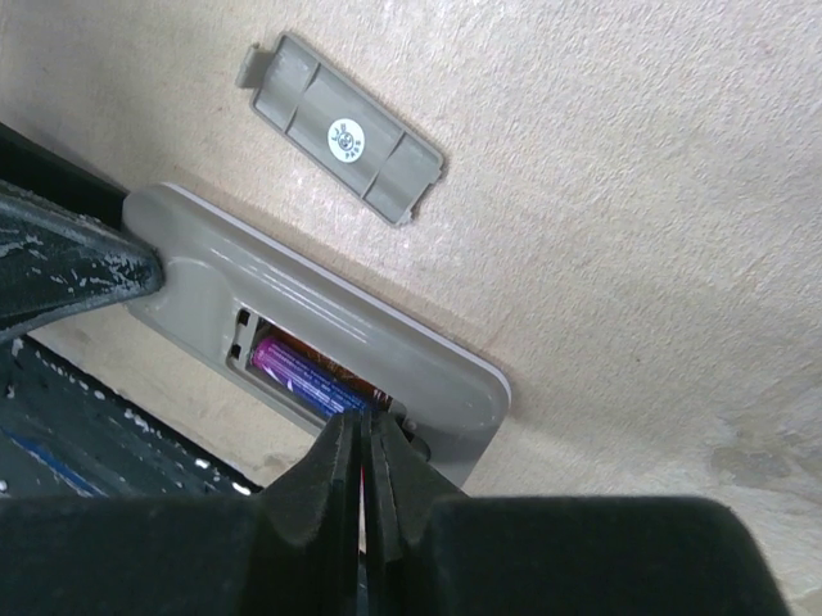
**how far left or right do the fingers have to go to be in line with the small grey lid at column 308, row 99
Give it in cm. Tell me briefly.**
Around 1.4 centimeters to the left.

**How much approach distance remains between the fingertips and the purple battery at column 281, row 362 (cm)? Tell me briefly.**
About 1.9 centimeters.

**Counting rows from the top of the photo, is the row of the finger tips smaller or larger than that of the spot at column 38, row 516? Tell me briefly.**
The row number is smaller for the finger tips.

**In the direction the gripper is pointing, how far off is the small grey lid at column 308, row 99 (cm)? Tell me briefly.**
6.2 centimeters or so.

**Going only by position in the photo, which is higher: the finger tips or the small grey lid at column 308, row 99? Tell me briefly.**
The small grey lid at column 308, row 99 is higher in the photo.

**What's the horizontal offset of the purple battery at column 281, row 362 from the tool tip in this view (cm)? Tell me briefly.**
2.4 centimeters to the left, roughly.

